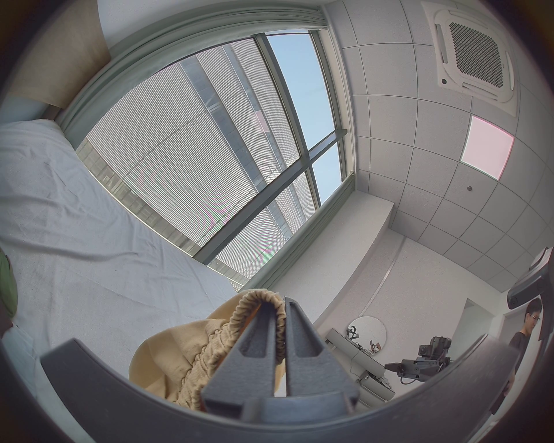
1. is pixel (222, 162) further away than 0.7 metres from cam
Write 1 for yes and 0 for no.
1
2. is pixel (170, 103) further away than 0.4 metres from cam
Write 1 for yes and 0 for no.
1
3. is pixel (404, 183) further away than 0.82 metres from cam
Write 1 for yes and 0 for no.
1
4. is pixel (359, 318) further away than 1 metre from cam
Write 1 for yes and 0 for no.
1
5. is pixel (374, 272) further away than 1.3 metres from cam
Write 1 for yes and 0 for no.
1
6. is pixel (348, 108) further away than 3 metres from cam
Write 1 for yes and 0 for no.
0
7. Give me the direct distance from pixel (170, 103) to pixel (359, 318).
approx. 3.37 metres
